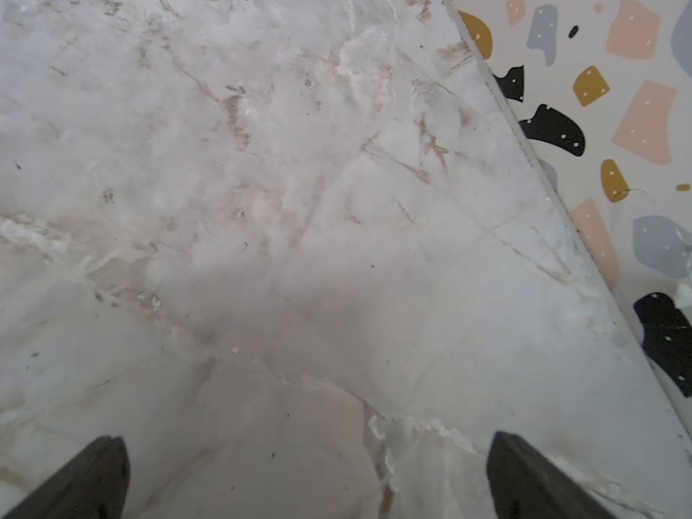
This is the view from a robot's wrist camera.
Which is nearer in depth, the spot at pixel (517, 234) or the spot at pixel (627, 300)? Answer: spot at pixel (517, 234)
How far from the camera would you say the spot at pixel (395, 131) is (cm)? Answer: 20.9
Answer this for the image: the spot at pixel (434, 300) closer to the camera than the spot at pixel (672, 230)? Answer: Yep.
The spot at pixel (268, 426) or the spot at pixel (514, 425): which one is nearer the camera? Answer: spot at pixel (268, 426)
